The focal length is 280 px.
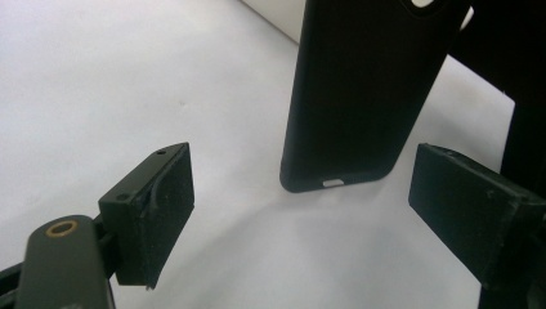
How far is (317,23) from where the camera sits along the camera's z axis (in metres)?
0.117

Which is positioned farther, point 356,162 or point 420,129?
point 420,129

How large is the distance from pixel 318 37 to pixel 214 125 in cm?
11.0

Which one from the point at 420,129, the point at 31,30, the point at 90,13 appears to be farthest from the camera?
the point at 420,129

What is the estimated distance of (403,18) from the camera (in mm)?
126

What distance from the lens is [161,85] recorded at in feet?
0.690

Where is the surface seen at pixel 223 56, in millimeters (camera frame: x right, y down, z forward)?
(-45, -90, 254)

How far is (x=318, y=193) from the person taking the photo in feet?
0.662

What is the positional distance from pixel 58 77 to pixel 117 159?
0.076 meters

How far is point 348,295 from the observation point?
0.548 feet

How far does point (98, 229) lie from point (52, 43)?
20.6 centimetres

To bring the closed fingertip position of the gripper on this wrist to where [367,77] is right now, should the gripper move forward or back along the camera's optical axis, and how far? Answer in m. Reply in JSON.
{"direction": "forward", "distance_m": 0.027}

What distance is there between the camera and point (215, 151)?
193 millimetres

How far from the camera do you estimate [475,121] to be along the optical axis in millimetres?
342

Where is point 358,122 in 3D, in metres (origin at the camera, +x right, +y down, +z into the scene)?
(0.047, -0.018, 0.155)

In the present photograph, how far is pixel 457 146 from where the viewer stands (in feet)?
0.976

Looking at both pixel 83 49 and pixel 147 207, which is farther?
pixel 83 49

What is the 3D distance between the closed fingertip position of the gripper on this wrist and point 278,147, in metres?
0.103

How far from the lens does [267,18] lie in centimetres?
30.4

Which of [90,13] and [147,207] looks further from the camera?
[90,13]

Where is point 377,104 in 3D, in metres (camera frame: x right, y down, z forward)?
(0.057, -0.027, 0.151)

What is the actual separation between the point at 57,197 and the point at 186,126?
0.084 meters

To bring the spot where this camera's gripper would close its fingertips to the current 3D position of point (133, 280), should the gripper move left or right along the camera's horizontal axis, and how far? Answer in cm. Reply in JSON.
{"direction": "left", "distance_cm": 4.2}

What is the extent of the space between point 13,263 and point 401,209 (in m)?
0.237

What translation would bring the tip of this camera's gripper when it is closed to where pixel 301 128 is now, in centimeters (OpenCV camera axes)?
(0.5, -1.6, 3.4)

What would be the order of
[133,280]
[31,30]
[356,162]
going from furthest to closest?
[31,30]
[356,162]
[133,280]

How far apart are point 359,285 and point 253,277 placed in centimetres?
6.9
